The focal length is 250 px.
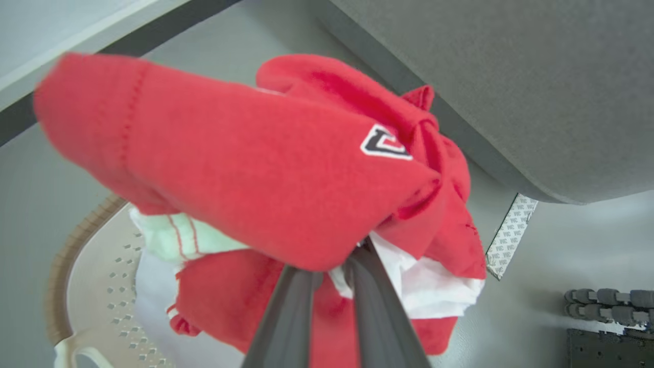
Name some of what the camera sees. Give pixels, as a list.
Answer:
- clothing (245, 168)

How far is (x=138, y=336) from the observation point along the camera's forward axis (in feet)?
0.69

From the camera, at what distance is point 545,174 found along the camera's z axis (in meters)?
0.30

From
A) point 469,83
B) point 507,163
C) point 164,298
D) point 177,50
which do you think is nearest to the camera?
point 164,298

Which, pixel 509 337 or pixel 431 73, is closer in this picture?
pixel 431 73

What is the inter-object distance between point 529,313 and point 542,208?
19.3cm

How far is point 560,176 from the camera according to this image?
29.5 cm

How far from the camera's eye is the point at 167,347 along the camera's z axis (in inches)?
8.76

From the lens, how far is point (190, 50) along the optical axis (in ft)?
1.34

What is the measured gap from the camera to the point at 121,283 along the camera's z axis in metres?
0.22

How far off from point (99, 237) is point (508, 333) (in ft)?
1.74

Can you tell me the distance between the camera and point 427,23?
274 mm

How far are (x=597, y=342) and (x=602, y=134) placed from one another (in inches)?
14.00

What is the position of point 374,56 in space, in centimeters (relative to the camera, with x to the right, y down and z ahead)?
(6.7, -20.6, 36.0)

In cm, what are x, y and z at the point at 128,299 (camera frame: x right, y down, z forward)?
(-18.7, 9.6, 22.3)

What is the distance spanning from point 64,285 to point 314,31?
1.649ft

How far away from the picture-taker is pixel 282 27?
45.8 cm
